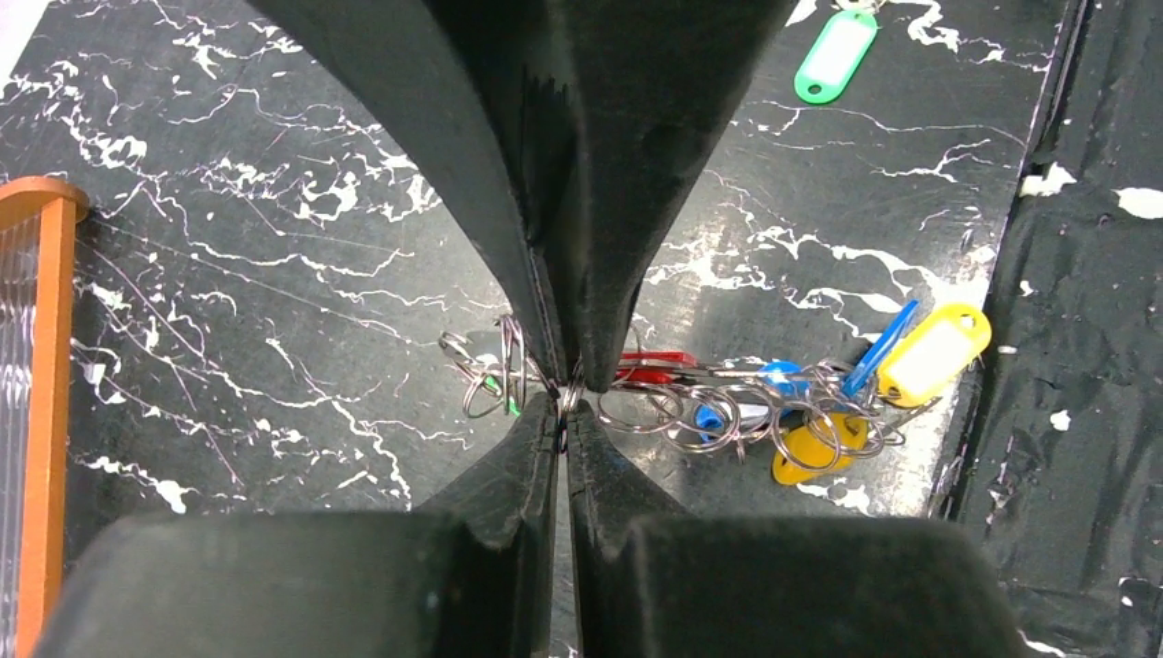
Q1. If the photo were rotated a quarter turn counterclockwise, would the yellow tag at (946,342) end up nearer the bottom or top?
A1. top

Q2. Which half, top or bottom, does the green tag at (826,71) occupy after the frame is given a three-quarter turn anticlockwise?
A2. bottom

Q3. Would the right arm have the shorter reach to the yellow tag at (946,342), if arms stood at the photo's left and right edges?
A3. yes

